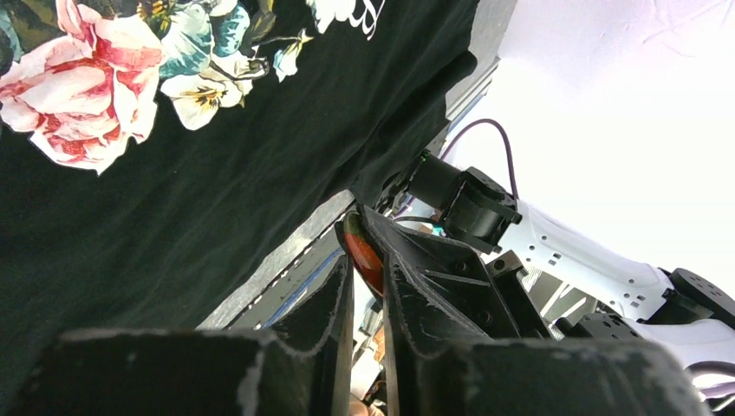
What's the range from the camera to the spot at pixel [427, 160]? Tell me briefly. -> Roughly 49.5 cm from the viewpoint.
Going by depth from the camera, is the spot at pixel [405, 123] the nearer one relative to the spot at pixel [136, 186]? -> No.
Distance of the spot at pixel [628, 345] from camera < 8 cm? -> Yes.
